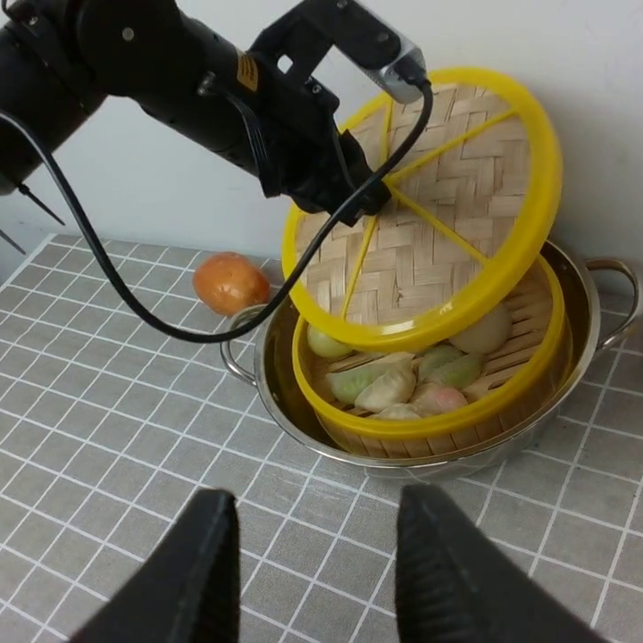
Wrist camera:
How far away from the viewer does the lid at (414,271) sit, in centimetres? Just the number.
55.0
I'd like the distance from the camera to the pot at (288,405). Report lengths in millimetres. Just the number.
661
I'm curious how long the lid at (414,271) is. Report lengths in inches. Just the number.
8.2
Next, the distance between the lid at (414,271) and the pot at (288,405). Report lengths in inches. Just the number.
6.8
